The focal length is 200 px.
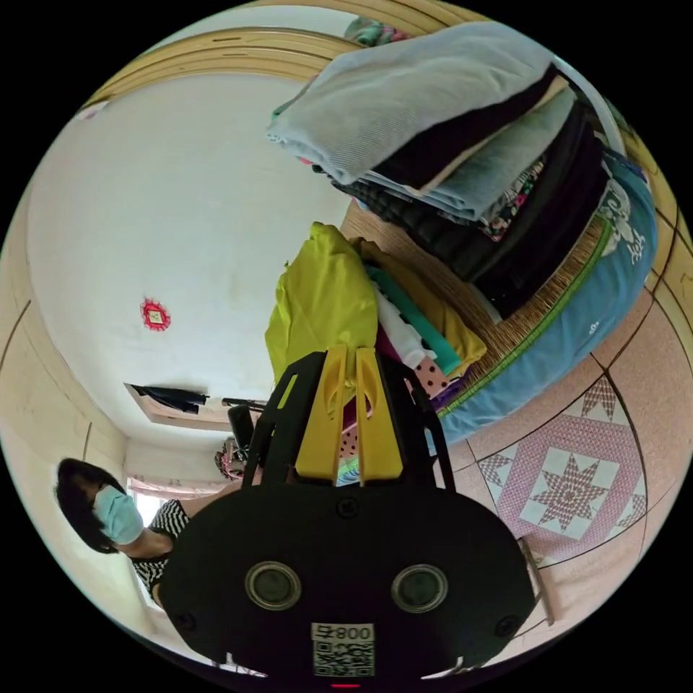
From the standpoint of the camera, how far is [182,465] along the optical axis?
3.195 m

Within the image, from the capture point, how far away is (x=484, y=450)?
86.1 cm

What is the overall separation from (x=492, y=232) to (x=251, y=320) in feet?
5.529

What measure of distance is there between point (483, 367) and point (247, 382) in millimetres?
2422

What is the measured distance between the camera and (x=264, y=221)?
0.982 meters

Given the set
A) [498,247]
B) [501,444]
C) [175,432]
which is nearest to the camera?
[498,247]

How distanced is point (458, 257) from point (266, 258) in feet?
4.185

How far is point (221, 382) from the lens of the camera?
212.5 centimetres

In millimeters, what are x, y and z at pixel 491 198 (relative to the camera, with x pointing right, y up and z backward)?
(142, 150, -128)

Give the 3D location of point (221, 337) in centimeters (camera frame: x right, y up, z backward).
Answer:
(-109.3, 15.0, -161.1)

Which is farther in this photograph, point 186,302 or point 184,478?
point 184,478

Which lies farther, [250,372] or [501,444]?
[250,372]

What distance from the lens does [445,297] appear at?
0.417 m

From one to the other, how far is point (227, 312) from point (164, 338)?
0.737 metres

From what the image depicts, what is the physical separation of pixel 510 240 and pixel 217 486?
5.258 meters

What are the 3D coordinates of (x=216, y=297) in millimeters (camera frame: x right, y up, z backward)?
(-939, 423, -1293)

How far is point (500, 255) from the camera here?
0.175m

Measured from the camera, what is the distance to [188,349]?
1.587 metres

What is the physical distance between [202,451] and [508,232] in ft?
17.515

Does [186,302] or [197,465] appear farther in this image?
[197,465]

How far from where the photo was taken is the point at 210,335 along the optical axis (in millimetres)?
1550

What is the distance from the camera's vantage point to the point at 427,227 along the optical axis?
0.204 metres

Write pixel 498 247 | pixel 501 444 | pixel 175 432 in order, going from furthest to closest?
pixel 175 432, pixel 501 444, pixel 498 247
